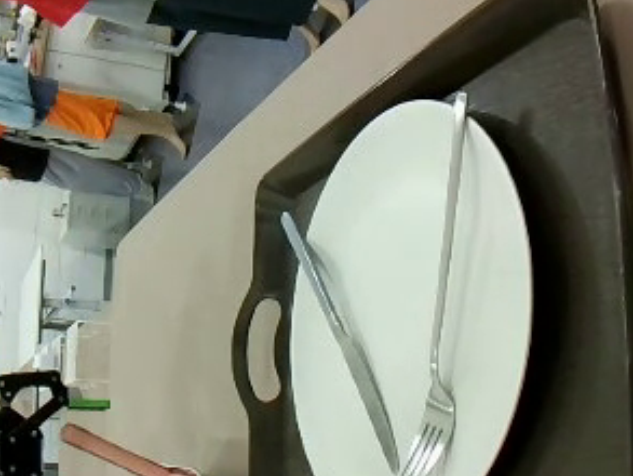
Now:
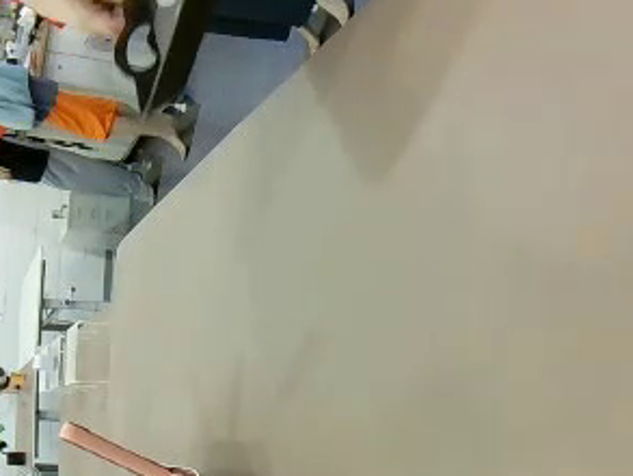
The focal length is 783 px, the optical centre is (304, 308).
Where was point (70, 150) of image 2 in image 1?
[70, 149]
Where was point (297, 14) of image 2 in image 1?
[297, 13]
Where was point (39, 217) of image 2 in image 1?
[40, 216]
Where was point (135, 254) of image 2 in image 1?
[134, 253]
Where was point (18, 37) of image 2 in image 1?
[18, 36]
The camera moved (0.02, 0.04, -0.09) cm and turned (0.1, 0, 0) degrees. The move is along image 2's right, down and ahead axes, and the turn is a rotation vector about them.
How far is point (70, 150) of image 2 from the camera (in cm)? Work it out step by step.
Same point in image 1: (70, 149)
Lens distortion: too large to triangulate
Estimated depth ≈ 448.5 cm
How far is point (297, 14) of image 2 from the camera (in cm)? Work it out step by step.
Same point in image 1: (297, 13)
Lens distortion: too large to triangulate
Estimated depth ≈ 248.3 cm
